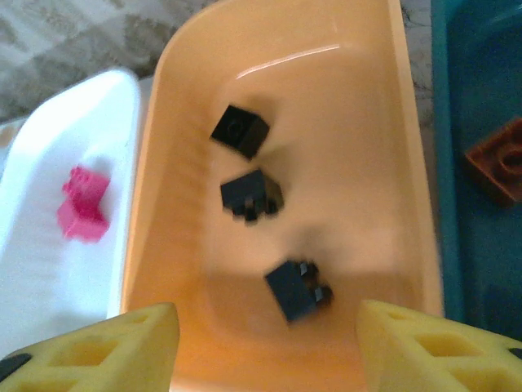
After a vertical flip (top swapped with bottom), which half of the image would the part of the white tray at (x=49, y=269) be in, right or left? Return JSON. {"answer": "left"}
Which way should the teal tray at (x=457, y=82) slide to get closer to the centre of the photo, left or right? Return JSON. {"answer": "left"}
